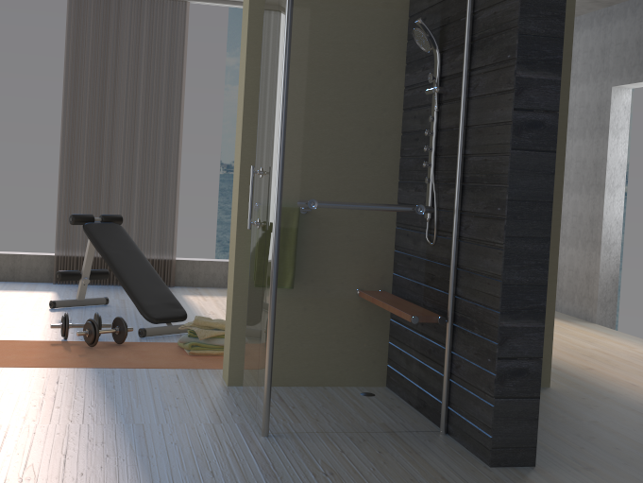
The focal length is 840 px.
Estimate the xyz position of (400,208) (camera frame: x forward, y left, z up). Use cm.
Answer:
(371, -35, 15)

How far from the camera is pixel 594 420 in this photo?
14.1 ft

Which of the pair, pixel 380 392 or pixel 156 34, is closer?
pixel 380 392

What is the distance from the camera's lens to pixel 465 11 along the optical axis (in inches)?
146

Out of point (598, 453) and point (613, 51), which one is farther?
point (613, 51)

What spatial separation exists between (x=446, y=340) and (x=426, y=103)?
1.06 m

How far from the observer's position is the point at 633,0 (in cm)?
702

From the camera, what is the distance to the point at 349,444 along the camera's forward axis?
11.9ft

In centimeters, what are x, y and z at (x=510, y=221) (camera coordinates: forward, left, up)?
(339, -75, 8)

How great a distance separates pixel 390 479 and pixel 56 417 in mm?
1515

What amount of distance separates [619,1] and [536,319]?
15.3 feet

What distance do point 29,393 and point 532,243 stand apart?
96.9 inches

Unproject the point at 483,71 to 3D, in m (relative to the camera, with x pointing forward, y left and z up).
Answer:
(3.61, -0.70, 0.73)

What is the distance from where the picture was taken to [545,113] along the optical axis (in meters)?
3.39

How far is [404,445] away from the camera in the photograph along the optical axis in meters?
3.66

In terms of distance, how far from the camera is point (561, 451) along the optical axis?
3742mm

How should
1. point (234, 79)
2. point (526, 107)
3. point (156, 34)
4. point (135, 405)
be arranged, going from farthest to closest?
point (234, 79) → point (156, 34) → point (135, 405) → point (526, 107)

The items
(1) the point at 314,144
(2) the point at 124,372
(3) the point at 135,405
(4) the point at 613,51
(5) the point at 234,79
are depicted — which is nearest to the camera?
(1) the point at 314,144

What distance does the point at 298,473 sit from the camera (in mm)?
3234

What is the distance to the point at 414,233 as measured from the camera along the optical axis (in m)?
3.73

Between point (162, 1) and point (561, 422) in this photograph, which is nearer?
point (561, 422)

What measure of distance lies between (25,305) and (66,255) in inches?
51.1

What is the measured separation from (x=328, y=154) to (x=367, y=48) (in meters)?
0.49
